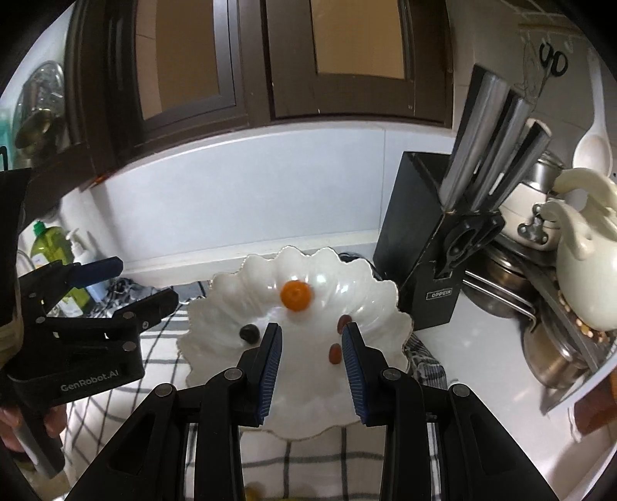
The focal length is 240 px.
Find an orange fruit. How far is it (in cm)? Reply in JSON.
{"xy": [296, 296], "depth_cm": 34.1}
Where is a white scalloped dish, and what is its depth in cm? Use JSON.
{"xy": [311, 399], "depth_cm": 24.7}
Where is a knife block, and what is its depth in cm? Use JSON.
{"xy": [416, 227], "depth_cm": 24.2}
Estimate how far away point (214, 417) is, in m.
0.056
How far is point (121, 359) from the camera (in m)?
0.078
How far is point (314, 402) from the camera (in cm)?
24.0
